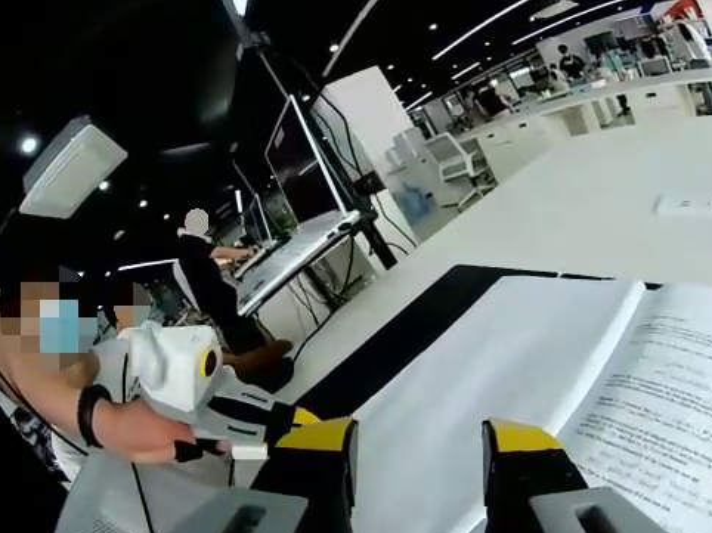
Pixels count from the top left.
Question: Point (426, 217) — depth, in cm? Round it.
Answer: In camera coordinates, point (426, 217) has a depth of 376 cm.

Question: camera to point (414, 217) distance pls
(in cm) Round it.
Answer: Point (414, 217) appears at a camera distance of 389 cm.

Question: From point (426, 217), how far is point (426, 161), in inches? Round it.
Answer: From point (426, 217) to point (426, 161) it is 28 in.

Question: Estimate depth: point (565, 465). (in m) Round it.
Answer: The camera is separated from point (565, 465) by 0.06 m.

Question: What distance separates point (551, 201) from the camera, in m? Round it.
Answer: The distance between the lens and point (551, 201) is 0.44 m.

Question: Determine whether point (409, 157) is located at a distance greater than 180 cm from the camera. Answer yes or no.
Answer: Yes

